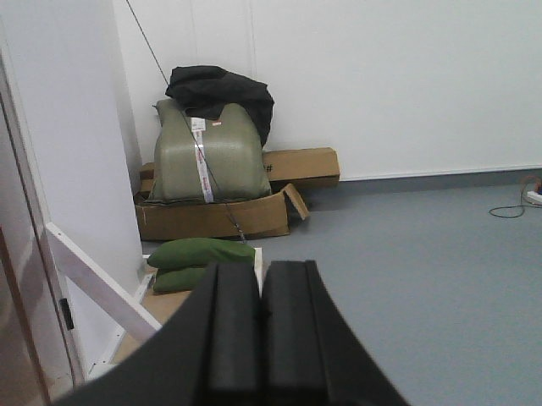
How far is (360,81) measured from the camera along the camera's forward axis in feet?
8.41

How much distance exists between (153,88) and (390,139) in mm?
1536

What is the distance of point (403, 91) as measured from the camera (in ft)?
8.46

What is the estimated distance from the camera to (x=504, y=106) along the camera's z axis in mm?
2595

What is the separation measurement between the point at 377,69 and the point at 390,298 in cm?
143.6

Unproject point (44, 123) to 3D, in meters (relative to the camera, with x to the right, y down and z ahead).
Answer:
(-0.613, -0.171, 1.188)

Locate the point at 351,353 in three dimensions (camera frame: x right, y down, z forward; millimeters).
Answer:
(19, 35, 87)

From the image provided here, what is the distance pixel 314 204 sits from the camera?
272.3 centimetres

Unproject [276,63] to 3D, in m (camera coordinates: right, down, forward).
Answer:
(0.090, -0.733, 2.542)

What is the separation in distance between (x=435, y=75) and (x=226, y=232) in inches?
61.64

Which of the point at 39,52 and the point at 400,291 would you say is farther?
the point at 400,291

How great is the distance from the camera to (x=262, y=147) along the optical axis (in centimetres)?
259.2

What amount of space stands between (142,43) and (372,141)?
1.55 m

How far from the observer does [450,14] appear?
2.42 metres

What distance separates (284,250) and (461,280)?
81.9 centimetres

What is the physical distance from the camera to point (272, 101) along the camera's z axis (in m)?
2.44

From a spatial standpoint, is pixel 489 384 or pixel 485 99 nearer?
pixel 489 384

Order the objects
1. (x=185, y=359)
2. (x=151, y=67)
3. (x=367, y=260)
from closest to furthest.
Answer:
(x=185, y=359) < (x=367, y=260) < (x=151, y=67)

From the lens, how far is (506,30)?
8.000ft

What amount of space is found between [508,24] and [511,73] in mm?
285

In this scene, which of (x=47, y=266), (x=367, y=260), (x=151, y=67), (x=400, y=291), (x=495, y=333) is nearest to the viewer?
(x=47, y=266)

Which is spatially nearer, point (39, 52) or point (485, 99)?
point (39, 52)

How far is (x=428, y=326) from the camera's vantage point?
5.000ft
